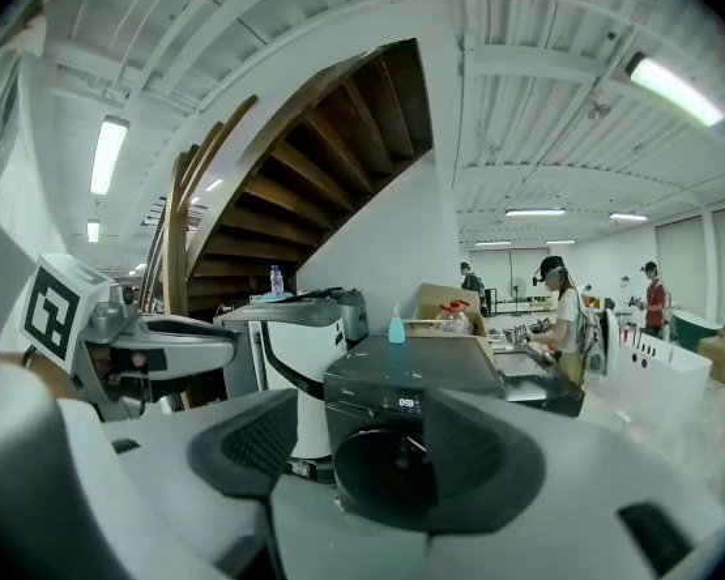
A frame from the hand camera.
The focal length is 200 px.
[INFO] camera depth of the machine at <392, 413>: 0.56 metres
[INFO] the point at <337, 148> z-depth: 1.19 metres
[INFO] farthest of the point at <499, 289> and the point at <470, 348>: The point at <499, 289>
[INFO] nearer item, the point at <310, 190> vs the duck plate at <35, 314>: Duck plate not found
